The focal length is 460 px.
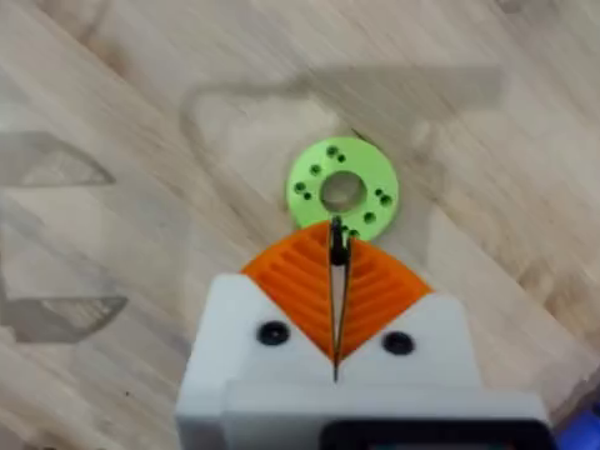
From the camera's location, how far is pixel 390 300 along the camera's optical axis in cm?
16.3

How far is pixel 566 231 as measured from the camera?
38.7 centimetres

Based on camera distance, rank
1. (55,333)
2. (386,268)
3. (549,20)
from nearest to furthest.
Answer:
1. (386,268)
2. (549,20)
3. (55,333)

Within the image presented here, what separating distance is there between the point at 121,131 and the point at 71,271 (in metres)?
0.131

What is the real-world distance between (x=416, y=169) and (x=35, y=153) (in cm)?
30.8

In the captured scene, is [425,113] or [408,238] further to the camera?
[408,238]

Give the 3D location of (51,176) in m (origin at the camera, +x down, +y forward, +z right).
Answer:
(-0.039, 0.380, -0.201)

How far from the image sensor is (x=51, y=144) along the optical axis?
1.222 feet

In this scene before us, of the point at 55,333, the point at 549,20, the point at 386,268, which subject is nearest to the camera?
the point at 386,268

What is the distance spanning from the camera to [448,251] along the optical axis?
39.2 cm

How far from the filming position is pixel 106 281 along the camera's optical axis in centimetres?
40.4

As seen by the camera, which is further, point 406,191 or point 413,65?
point 406,191

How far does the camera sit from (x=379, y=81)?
14.03 inches

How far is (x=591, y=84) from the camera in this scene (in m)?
0.354

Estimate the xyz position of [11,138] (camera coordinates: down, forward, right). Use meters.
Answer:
(-0.069, 0.372, -0.228)

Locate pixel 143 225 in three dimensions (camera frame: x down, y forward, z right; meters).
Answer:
(0.000, 0.390, -0.131)

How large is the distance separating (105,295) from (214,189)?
13.7cm

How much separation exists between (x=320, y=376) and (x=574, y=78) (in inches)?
13.80

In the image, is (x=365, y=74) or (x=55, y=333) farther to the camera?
(x=55, y=333)

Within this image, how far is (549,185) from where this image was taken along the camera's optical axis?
1.235ft

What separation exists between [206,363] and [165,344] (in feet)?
1.021

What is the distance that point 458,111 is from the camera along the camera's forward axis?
14.24 inches
